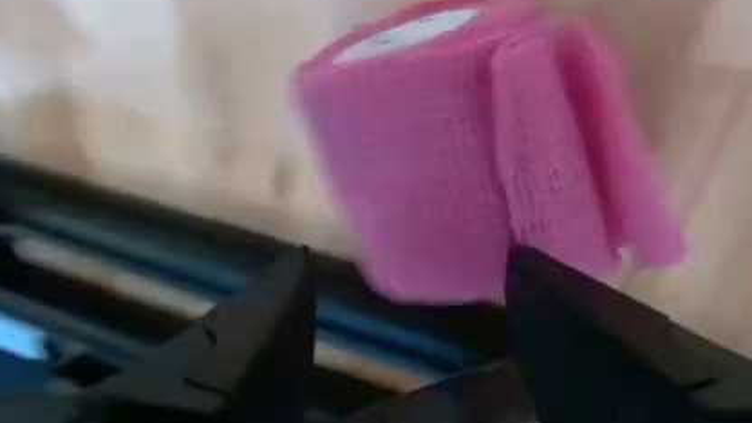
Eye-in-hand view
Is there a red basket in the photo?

No, there isn't one.

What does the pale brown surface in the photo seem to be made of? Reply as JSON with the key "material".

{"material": "wood"}

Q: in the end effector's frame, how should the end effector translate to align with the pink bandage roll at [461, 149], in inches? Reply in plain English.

To line the gripper up with the pink bandage roll at [461, 149], it should move 0.3 in to the right and 0.9 in up.

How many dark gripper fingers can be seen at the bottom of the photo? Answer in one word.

Two

